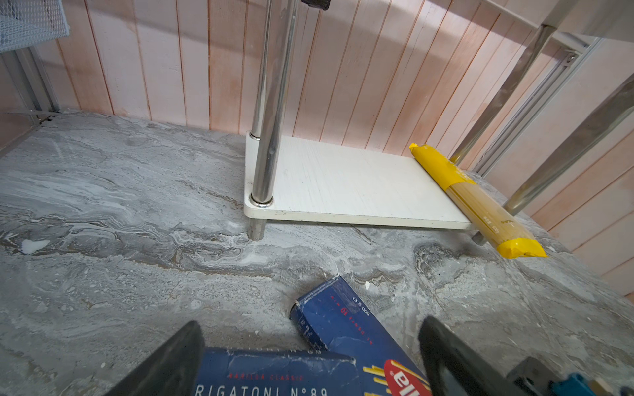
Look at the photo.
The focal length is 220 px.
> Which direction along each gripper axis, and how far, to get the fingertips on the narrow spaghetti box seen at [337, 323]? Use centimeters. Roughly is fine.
3 centimeters right, 11 centimeters down and 9 centimeters forward
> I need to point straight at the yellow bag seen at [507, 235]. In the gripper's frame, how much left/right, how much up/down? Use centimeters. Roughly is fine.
30 centimeters right and 10 centimeters down
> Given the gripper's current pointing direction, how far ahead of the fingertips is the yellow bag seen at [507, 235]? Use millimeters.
about 217 millimeters
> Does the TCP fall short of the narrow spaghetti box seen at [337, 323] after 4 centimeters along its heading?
yes
